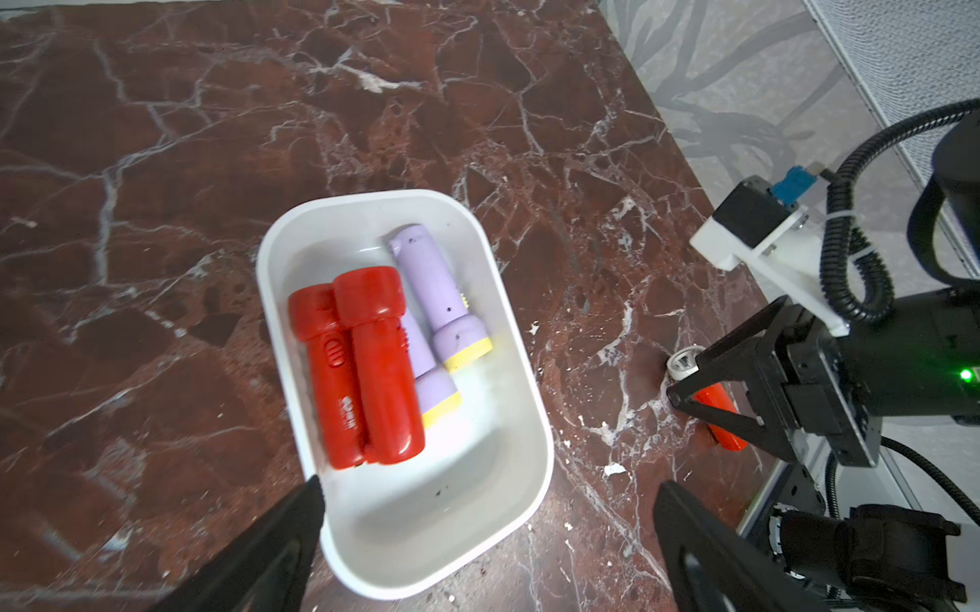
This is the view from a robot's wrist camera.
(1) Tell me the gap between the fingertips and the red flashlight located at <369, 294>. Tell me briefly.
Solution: My estimate: 0.165 metres.
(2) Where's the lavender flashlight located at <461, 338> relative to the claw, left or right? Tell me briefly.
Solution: Left!
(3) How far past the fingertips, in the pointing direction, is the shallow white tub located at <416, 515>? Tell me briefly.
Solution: The shallow white tub: 0.109 metres.
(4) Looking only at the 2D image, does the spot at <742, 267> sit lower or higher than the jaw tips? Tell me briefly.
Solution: The spot at <742, 267> is higher in the 2D image.
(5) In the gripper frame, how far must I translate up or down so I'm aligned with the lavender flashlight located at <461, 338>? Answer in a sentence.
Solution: The TCP, moving up or down in the tool frame to center on the lavender flashlight located at <461, 338>, needs to go 0.060 metres down.
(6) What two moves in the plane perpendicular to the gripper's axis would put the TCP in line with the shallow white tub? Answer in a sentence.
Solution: Move 0.056 metres to the left and 0.173 metres down.
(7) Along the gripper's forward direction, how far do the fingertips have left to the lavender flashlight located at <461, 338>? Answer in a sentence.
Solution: That'd be 0.172 metres.
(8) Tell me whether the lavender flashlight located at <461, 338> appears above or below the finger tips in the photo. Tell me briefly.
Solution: The lavender flashlight located at <461, 338> appears above the finger tips in the photo.
